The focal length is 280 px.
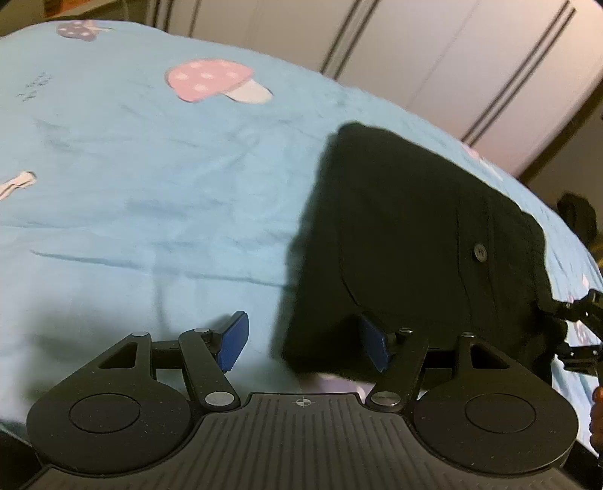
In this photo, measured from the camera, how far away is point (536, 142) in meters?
1.08

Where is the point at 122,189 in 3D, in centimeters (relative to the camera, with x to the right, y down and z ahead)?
(-14.0, -4.9, 18.5)

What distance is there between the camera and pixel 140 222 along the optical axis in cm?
18.0

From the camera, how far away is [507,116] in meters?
1.02

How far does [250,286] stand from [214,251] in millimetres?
35

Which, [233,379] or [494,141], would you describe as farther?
[494,141]

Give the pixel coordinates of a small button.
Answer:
(479, 251)

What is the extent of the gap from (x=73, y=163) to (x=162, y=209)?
0.10 meters

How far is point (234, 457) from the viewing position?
43 mm

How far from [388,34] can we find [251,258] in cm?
112.2

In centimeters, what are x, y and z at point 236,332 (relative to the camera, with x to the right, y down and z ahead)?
(-3.0, 3.5, 12.3)

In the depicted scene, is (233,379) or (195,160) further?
(195,160)

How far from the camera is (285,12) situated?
78.8 cm

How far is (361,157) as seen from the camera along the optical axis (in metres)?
0.23

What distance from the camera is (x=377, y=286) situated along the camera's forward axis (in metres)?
0.17

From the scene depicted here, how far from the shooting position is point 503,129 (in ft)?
3.56

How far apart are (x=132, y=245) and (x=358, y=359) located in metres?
0.16

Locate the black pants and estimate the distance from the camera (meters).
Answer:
[414, 234], 0.201 meters

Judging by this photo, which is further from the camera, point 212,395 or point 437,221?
point 437,221

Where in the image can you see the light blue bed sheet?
(132, 169)
